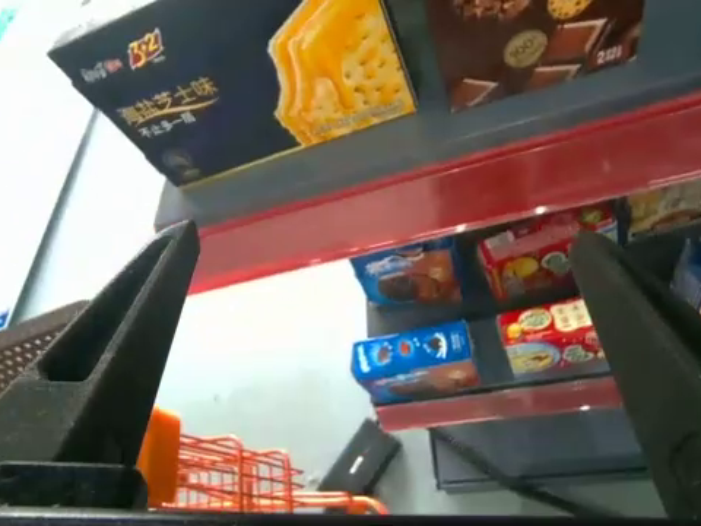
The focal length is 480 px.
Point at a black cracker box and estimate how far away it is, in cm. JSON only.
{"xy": [244, 81], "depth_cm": 24.8}
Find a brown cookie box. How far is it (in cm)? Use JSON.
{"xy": [538, 35], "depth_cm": 21.6}
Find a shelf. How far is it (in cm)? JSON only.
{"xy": [492, 174], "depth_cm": 24.4}
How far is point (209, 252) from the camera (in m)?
0.298
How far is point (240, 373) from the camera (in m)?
1.417
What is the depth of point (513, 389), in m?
0.574
